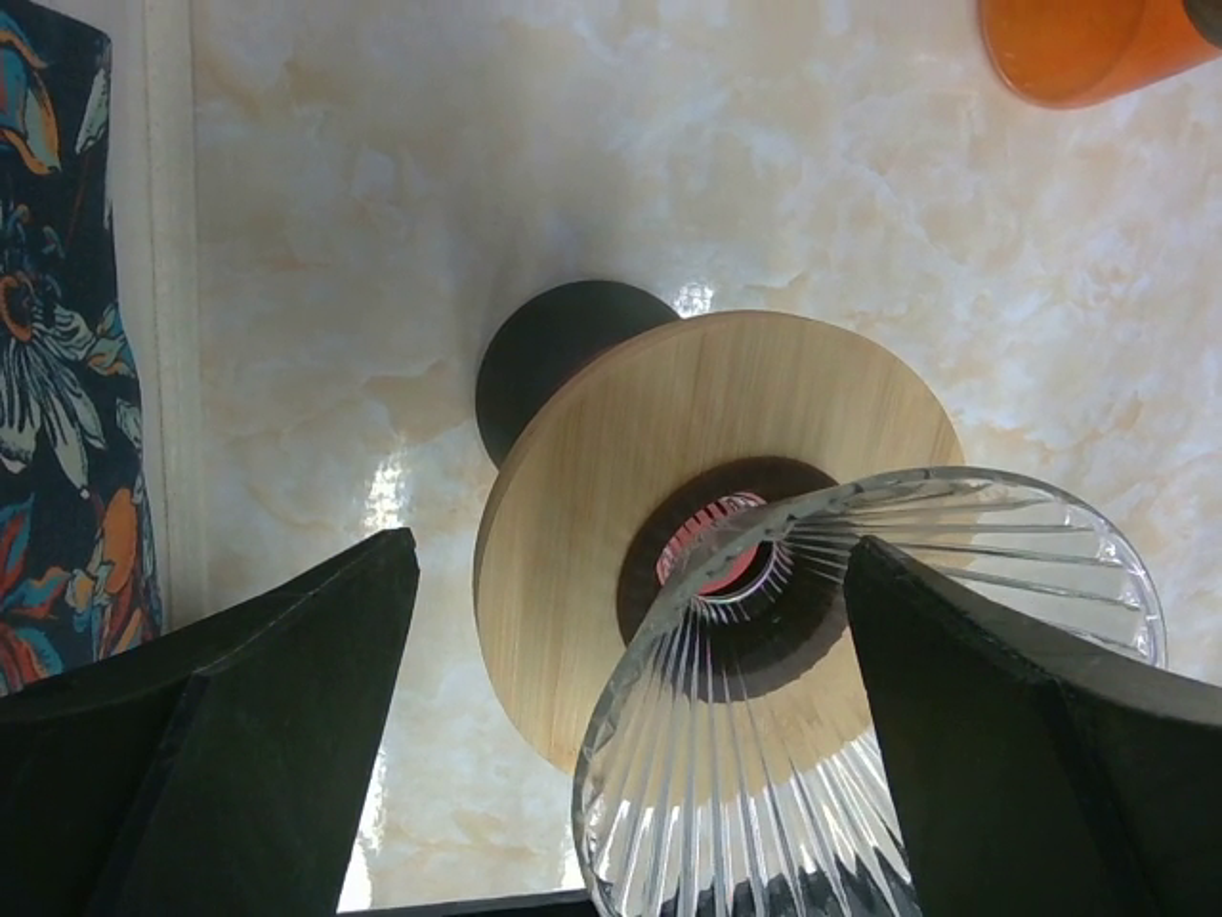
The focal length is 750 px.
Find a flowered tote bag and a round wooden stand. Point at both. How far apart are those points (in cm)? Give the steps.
Flowered tote bag: at (79, 581), depth ≈ 16.9 cm
Round wooden stand: at (707, 392), depth ≈ 15.0 cm
Gap across the image ≈ 14.8 cm
Depth gap = 16.9 - 15.0 = 1.9 cm
Straight-line distance = √(gap across the image² + depth gap²) = √(14.8² + 1.9²) = 14.9 cm
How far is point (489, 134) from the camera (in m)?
0.256
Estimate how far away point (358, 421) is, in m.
0.273
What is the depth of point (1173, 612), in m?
0.438
